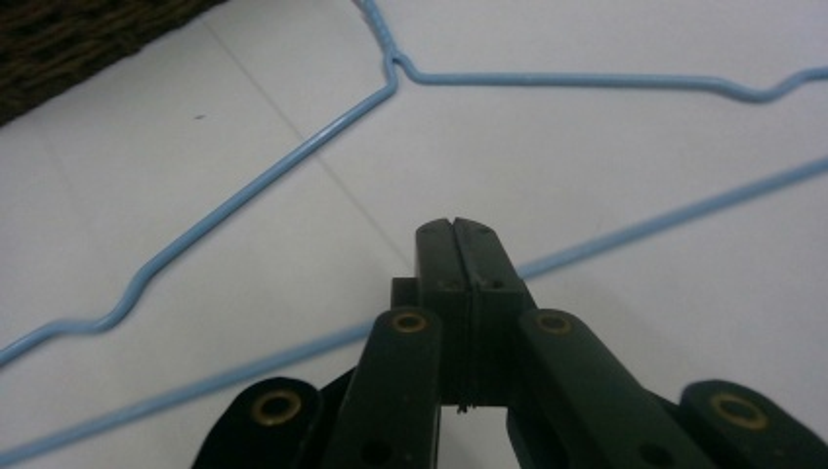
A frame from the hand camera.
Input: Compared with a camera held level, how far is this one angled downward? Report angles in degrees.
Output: 66
